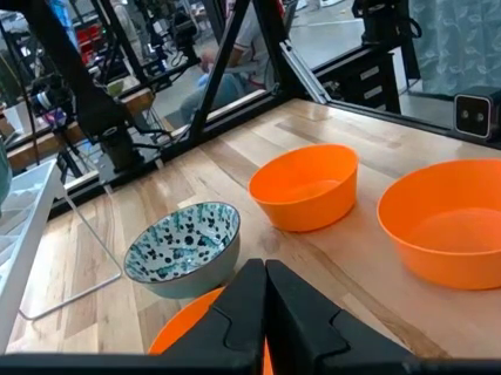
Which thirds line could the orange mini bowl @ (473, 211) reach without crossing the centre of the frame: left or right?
right
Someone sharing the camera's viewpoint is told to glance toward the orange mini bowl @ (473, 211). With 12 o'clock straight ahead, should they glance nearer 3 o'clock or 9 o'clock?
3 o'clock
